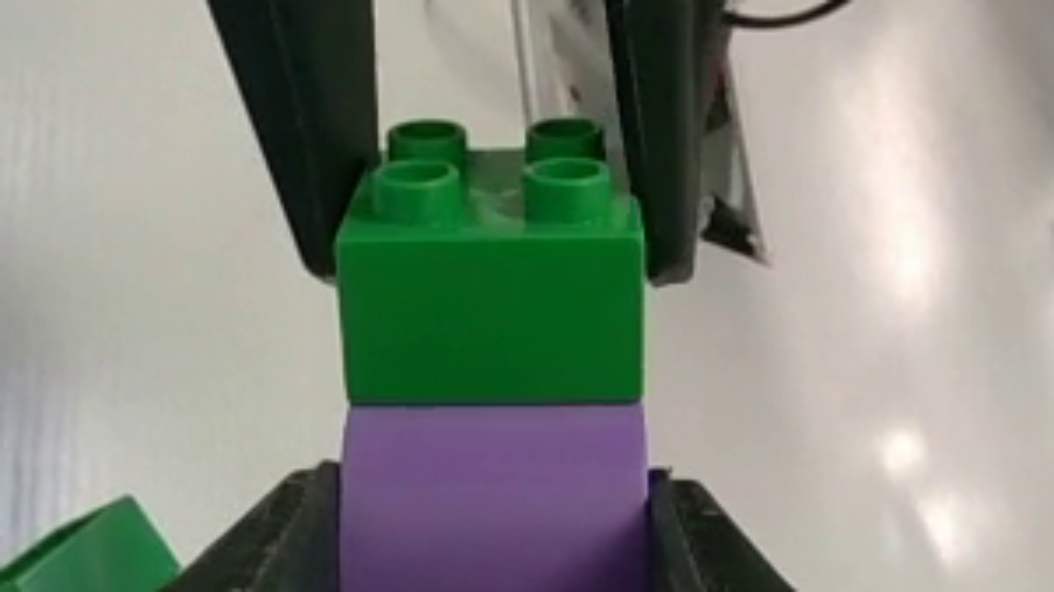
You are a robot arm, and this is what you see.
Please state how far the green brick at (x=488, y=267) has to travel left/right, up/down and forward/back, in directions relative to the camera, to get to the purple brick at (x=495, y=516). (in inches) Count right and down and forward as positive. +0, +1, +0
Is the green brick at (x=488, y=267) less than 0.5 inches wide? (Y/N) N
